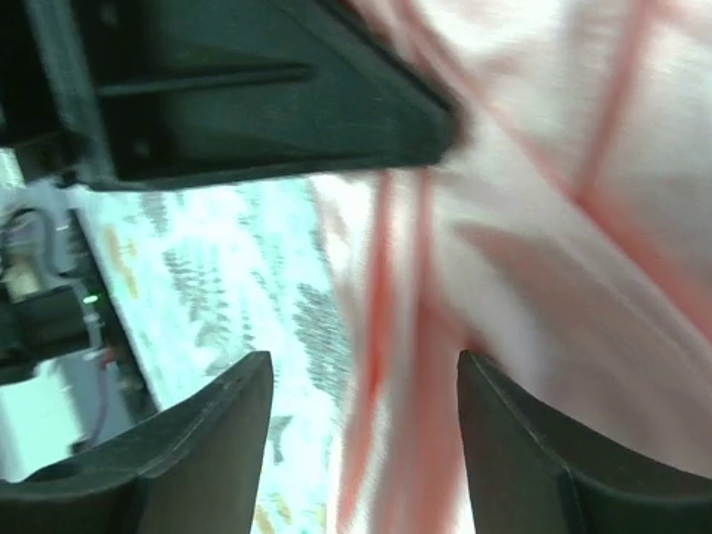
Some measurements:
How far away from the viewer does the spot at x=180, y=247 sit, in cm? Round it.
About 34 centimetres.

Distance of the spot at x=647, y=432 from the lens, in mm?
Depth: 126 millimetres.

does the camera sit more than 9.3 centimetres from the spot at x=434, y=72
yes

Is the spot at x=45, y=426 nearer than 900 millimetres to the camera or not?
no

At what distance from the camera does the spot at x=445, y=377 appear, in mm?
Around 173 millimetres.

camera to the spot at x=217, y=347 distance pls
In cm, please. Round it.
Somewhere near 33 centimetres.

